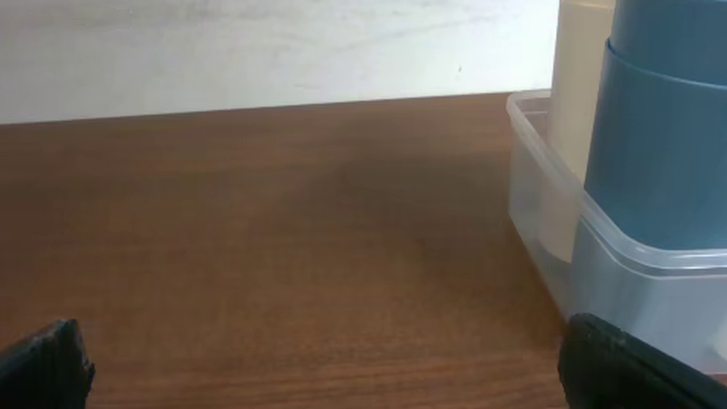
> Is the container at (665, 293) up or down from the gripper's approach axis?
down
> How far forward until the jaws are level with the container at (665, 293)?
105 millimeters
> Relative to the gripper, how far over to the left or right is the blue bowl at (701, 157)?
146 millimeters right
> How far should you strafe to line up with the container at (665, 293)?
154 millimeters right
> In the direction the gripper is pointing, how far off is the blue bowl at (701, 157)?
103 millimeters
